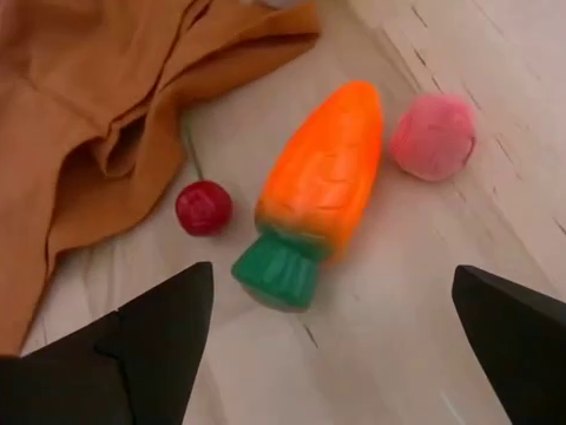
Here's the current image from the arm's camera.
**Question:** Which lies at the greater depth: the surface at (473, 40) or the surface at (171, 334)?
**Answer:** surface at (473, 40)

**Question:** Which lies at the greater depth: the red cherry at pixel (204, 207) or the surface at (65, 222)?
**Answer:** surface at (65, 222)

**Question:** Which lies at the greater depth: the surface at (291, 100) or the surface at (262, 275)?
**Answer:** surface at (291, 100)

**Question:** Which lies at the greater depth: the surface at (366, 314) or the surface at (241, 193)?
**Answer:** surface at (241, 193)

**Question:** If you stretched a string from the surface at (291, 100) straight to the surface at (366, 314), how long would it be in meters?
**Answer:** 0.104

**Question:** I need the actual distance from the surface at (241, 193) to the red cherry at pixel (204, 207), not the on-screen one. [meters]
**Answer:** 0.023

**Question:** The surface at (473, 40) and the surface at (262, 275): distance in meters?
**Answer:** 0.136

**Question:** Say how far the surface at (65, 222) is from the surface at (171, 334). [meters]
**Answer:** 0.142

